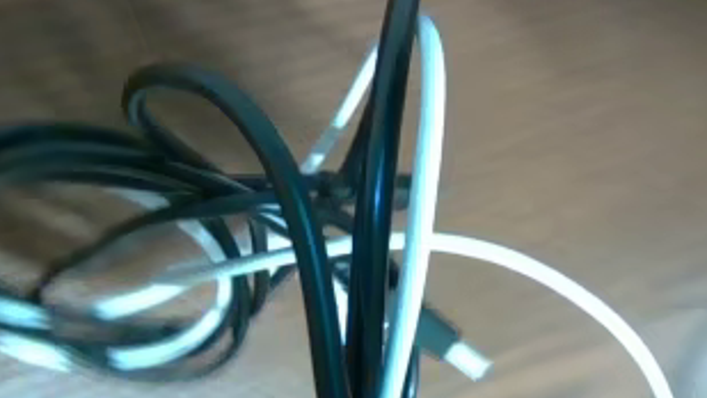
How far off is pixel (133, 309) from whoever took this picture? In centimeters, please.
21.5 centimeters.
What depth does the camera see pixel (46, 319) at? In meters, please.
0.205 meters.
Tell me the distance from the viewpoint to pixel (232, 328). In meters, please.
0.227 meters.
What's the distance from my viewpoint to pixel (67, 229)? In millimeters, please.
208 millimeters.
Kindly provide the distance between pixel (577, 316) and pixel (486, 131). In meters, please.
0.082 meters.
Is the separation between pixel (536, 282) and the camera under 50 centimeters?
Yes.
